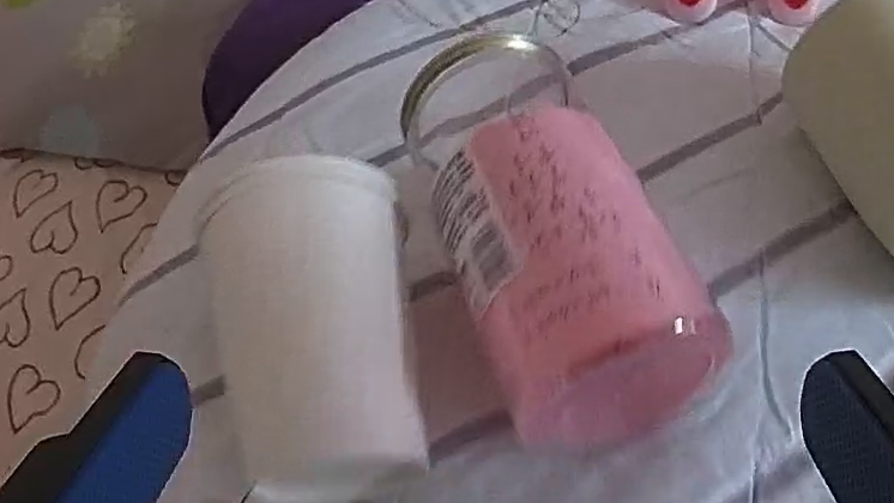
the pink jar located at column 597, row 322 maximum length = 4.4 inches.
